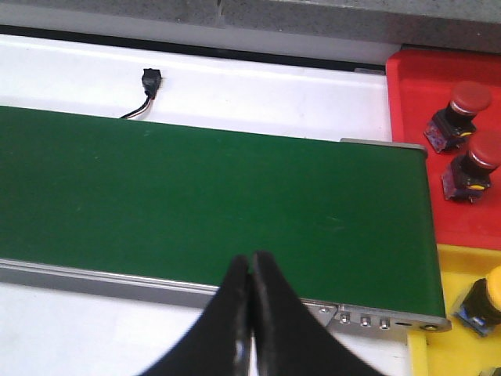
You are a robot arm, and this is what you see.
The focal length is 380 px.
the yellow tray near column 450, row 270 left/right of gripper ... right
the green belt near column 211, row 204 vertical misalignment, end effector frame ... 6.2 cm down
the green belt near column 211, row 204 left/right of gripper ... left
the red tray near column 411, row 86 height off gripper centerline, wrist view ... 0.9 cm up
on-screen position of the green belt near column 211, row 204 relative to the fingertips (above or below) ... above
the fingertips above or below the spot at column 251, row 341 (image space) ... above
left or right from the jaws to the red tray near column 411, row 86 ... right
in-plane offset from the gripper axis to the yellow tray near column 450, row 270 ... 18.1 cm right; 13.3 cm down
